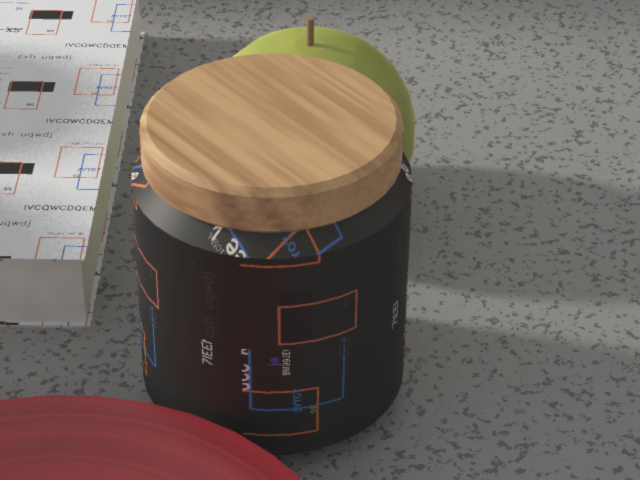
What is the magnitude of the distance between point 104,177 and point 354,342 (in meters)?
0.152

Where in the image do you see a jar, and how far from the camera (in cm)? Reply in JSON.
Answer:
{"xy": [273, 248], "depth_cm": 49.9}

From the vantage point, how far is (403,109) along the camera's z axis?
24.31 inches

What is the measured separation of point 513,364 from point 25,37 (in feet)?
0.776

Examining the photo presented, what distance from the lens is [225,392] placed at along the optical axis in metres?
0.530

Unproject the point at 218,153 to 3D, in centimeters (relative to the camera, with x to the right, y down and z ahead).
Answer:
(-2.8, -2.4, 50.5)

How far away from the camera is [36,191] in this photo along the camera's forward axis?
24.10 inches

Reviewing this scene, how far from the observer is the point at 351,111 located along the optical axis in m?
0.523

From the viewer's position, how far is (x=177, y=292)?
1.699 ft

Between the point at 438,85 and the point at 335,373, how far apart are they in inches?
8.77

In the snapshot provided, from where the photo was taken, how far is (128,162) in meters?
0.677

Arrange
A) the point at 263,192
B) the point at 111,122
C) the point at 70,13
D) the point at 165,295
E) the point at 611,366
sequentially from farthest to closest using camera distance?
the point at 70,13 > the point at 111,122 > the point at 611,366 > the point at 165,295 > the point at 263,192

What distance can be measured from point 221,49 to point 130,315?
0.176 m

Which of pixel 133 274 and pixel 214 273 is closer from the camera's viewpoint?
pixel 214 273

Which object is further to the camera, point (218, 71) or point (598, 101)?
point (598, 101)

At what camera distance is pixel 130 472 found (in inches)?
20.78

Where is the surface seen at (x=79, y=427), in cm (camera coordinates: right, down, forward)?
(-7.1, 5.5, 53.7)

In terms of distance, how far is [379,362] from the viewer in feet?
1.774
